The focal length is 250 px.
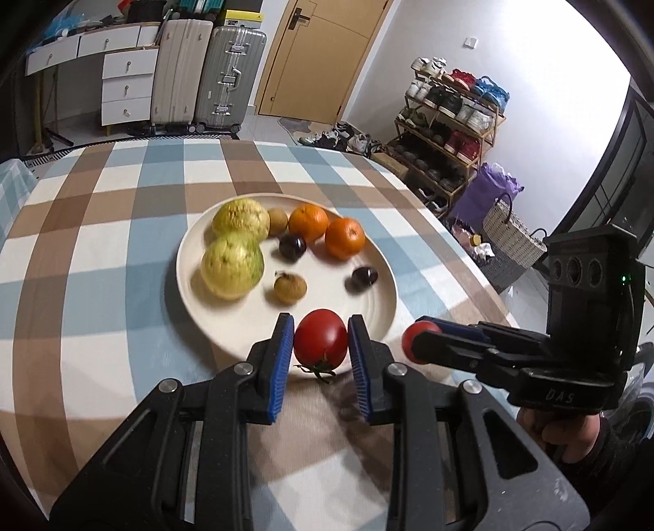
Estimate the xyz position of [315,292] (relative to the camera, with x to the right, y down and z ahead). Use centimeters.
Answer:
(-0.4, 3.4, 23.1)

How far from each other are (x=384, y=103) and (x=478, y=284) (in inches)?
88.06

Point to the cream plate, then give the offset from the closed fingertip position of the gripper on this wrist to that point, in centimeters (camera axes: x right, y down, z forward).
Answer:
(368,302), offset (4.7, 1.1, 10.8)

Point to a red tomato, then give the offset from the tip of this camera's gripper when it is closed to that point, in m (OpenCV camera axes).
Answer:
(320, 342), offset (0.000, 0.007, -0.014)

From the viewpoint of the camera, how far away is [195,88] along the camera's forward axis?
1151 millimetres

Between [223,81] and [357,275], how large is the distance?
5.202ft

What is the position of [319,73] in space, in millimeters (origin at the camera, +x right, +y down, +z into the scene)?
(-4, -1712, 1916)

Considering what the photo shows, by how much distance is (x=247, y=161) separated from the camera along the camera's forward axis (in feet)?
1.203

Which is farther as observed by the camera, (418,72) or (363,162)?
(418,72)

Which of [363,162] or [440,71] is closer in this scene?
[363,162]

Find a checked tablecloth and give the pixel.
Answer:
[102, 253]

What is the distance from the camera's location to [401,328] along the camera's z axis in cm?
23.8

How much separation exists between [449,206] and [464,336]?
157.8 centimetres

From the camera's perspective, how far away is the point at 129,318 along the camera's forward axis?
0.149m

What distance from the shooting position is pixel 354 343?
0.342ft

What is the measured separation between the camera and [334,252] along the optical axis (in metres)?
0.257

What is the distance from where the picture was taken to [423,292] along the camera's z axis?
28.9 centimetres

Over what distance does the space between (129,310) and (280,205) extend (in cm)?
19.1

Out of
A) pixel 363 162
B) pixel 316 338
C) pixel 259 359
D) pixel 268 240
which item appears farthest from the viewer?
pixel 363 162

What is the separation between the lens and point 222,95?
127.1 cm

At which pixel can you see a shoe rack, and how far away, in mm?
[446, 123], 1410 mm
